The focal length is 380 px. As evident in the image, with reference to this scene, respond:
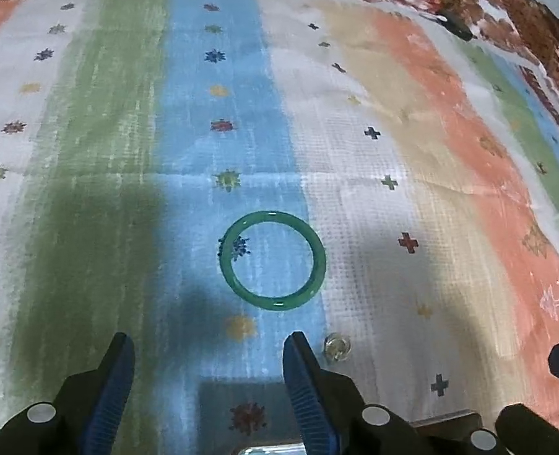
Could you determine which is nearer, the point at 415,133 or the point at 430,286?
the point at 430,286

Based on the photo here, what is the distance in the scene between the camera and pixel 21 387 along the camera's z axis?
0.17 meters

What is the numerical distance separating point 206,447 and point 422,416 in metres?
0.15

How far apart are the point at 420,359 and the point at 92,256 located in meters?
0.24

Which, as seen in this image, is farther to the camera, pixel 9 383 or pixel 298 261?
pixel 298 261

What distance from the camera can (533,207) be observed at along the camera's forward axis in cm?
39.1

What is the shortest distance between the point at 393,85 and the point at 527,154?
231mm

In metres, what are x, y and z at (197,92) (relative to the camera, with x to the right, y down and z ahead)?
(-0.074, -0.128, 0.337)

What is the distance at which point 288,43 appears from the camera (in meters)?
0.42

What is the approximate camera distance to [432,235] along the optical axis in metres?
0.31

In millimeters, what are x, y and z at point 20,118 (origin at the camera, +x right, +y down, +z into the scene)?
(-224, -103, 271)

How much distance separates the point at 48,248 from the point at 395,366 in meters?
0.25

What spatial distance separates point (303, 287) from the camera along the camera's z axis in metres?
0.26

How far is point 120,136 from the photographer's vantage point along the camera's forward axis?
28.8cm

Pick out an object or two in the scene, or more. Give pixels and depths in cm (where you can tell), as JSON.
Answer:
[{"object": "small clear ring", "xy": [337, 346]}, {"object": "striped cloth", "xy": [102, 163], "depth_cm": 26.9}, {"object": "green bangle", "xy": [273, 261]}]

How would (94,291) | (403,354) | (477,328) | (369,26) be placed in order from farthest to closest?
1. (369,26)
2. (477,328)
3. (403,354)
4. (94,291)

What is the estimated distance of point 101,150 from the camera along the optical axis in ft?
0.90

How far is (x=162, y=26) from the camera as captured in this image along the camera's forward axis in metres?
0.39
